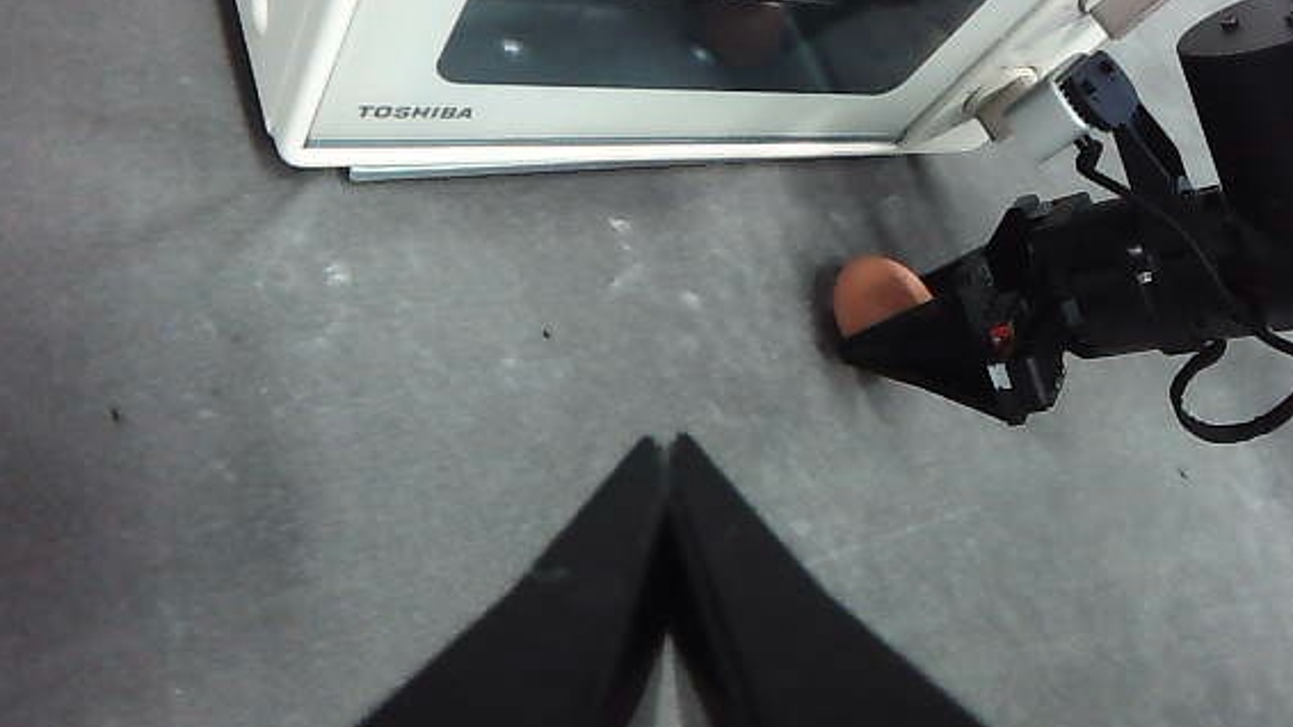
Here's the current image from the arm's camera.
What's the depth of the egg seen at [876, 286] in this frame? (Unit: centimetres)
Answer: 45.8 cm
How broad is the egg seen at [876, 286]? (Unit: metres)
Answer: 0.038 m
